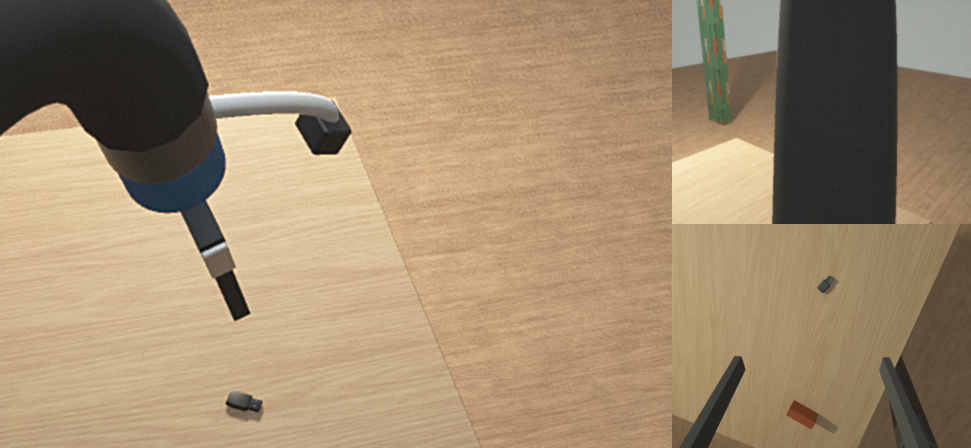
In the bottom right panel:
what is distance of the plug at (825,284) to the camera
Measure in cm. The depth is 35.5 centimeters.
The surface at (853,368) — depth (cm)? Approximately 41.0 centimeters.
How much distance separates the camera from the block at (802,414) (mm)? Around 450 millimeters.
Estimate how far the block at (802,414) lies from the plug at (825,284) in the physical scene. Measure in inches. Just about 12.2 inches.
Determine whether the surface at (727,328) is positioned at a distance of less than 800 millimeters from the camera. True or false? true
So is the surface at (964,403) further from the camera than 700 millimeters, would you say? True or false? true
